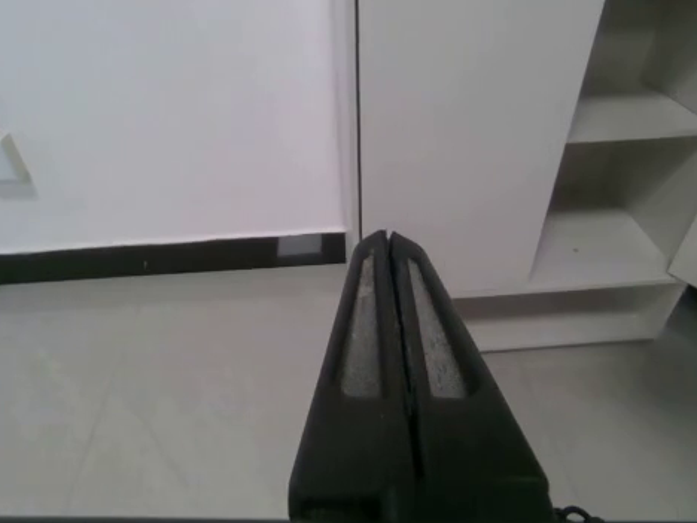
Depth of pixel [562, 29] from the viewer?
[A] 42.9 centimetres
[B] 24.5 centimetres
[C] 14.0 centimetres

A

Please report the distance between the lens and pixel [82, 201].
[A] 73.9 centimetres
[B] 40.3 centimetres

A

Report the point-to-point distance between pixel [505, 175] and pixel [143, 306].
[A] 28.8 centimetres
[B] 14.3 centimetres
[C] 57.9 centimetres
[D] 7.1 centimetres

C

